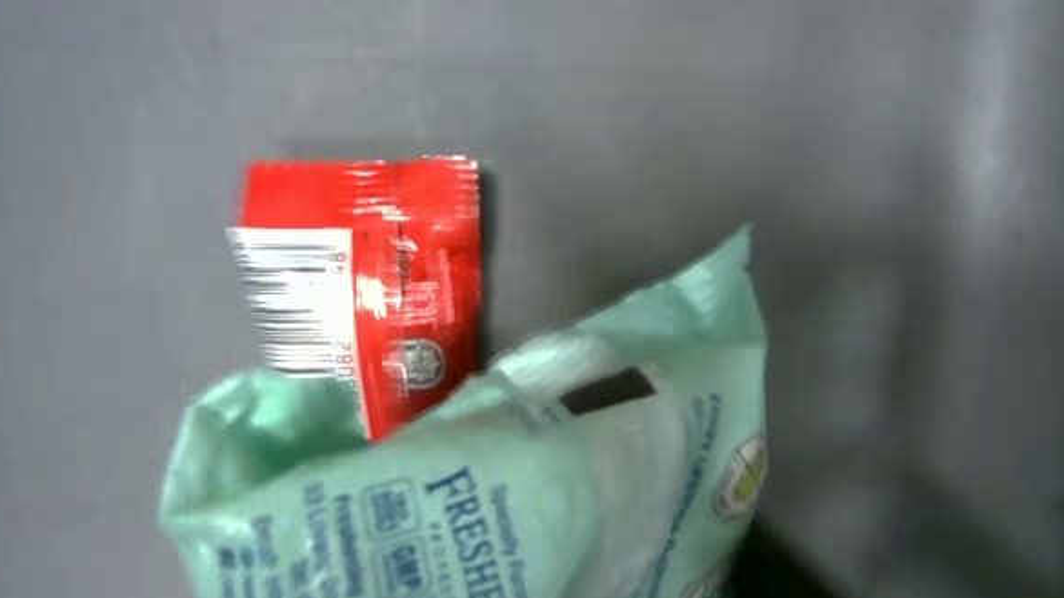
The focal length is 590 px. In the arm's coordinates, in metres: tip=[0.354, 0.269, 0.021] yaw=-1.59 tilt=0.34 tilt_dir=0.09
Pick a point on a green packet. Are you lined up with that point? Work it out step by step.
Green packet: at (530, 528)
Where the gripper would land: (561, 465)
Gap right in the picture ≈ 0.000 m
Gap up in the picture ≈ 0.017 m (measured in the arm's xy plane; from this camera angle, the point appears below the landing spot)
Picture right, in the arm's axes = (cos(yaw), sin(yaw)) = (cos(-1.59), sin(-1.59)) = (-0.019, -1.000)
Picture up, in the arm's axes = (-sin(yaw), cos(yaw)) = (1.000, -0.019)
Move = gap right × picture right + gap up × picture up = 0.000 × (-0.019, -1.000) + 0.017 × (1.000, -0.019) = (0.017, 0.000) m
Target = tip + move = (0.354, 0.269) + (0.017, 0.000) = (0.371, 0.269) m
Distance to move = √(0.017² + 0.000²) = 0.017 m
Lined up (within 0.02 m)? 0.017 < 0.02, so yes
